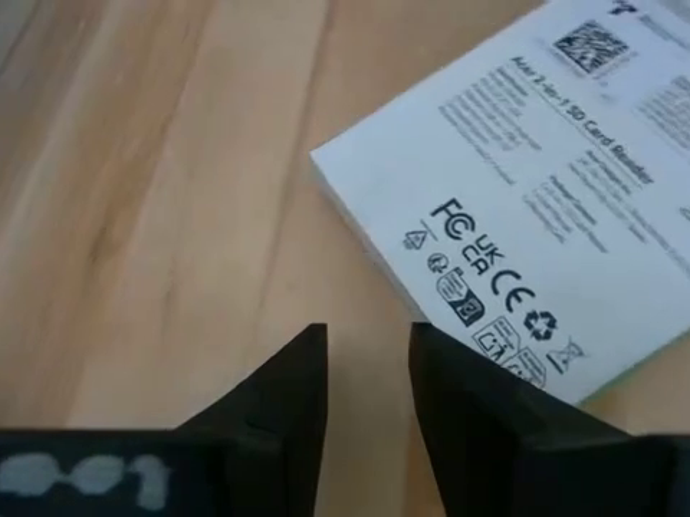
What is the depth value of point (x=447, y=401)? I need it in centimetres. 8.2
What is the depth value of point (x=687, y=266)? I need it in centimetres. 10.5
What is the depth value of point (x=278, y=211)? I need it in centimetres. 13.8
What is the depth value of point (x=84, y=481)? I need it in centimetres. 3.5
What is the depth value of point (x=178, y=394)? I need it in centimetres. 12.0
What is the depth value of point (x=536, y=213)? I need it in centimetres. 11.3
